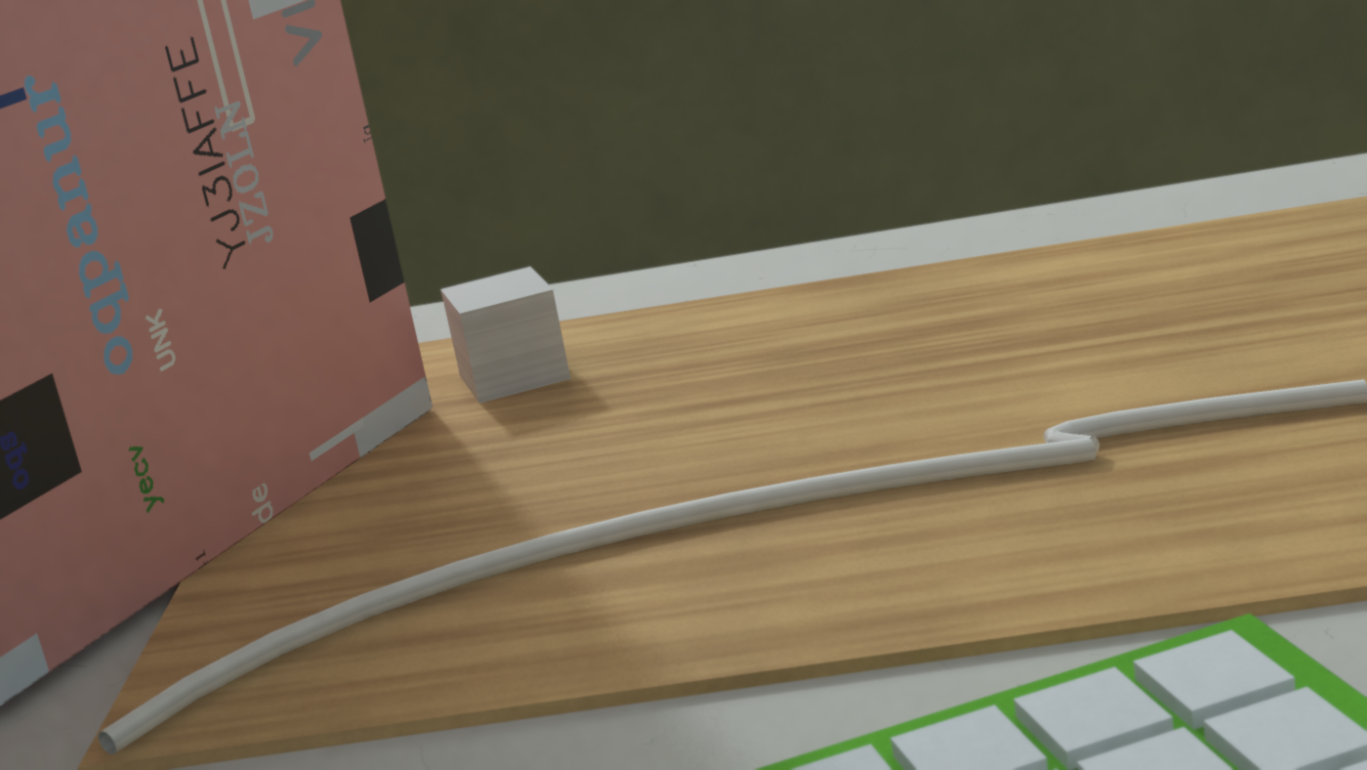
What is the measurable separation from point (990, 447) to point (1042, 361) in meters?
0.046

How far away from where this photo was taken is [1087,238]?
0.517 metres

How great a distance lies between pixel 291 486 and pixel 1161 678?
0.215 meters

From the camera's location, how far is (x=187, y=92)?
396 millimetres

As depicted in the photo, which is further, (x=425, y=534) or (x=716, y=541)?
(x=425, y=534)

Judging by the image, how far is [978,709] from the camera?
28.2 cm

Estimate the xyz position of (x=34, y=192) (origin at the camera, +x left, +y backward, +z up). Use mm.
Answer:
(120, -363, 36)

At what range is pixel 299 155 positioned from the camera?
42.5 centimetres

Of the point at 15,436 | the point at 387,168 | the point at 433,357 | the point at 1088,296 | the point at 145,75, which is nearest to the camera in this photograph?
the point at 15,436

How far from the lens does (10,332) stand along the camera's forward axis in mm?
359

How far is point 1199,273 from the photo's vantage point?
0.470 meters

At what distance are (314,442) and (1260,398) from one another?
201 mm

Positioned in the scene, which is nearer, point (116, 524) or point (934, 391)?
point (116, 524)

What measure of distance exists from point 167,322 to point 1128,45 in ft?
1.942

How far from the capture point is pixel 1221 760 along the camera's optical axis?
0.838 feet

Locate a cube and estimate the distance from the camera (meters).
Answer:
[506, 334], 0.466 meters

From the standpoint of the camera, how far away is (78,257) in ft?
1.223

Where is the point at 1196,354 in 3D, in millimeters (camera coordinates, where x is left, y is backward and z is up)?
(-111, -423, 7)
